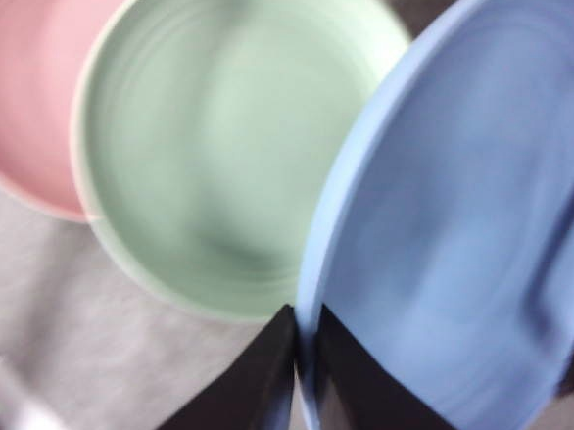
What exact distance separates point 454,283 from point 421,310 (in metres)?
0.020

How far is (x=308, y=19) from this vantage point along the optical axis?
24.6 centimetres

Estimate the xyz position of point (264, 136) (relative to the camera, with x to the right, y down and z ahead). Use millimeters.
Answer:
(-13, -47, 263)

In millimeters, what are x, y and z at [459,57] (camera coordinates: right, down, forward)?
(52, -48, 132)

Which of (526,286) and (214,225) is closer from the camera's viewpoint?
(526,286)

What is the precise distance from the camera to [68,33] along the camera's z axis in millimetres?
314

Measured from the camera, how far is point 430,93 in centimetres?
13.3

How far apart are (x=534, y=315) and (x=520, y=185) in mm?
73

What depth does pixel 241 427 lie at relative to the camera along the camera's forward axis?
0.069m

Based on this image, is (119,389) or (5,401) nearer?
(119,389)

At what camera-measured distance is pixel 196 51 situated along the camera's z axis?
23.3 centimetres

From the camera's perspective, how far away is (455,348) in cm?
19.7

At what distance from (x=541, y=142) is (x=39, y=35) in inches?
12.56

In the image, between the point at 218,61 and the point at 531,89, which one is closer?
the point at 531,89

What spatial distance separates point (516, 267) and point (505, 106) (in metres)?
0.085

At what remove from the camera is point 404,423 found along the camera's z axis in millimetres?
68

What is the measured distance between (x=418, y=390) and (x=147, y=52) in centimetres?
19.8

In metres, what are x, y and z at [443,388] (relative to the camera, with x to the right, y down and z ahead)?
(0.069, 0.077, 0.194)

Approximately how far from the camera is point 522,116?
16.2 cm

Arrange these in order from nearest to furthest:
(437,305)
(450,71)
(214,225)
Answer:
(450,71), (437,305), (214,225)

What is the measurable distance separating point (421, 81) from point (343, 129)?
0.149 meters

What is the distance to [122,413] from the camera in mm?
400

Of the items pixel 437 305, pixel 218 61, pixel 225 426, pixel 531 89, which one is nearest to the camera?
pixel 225 426
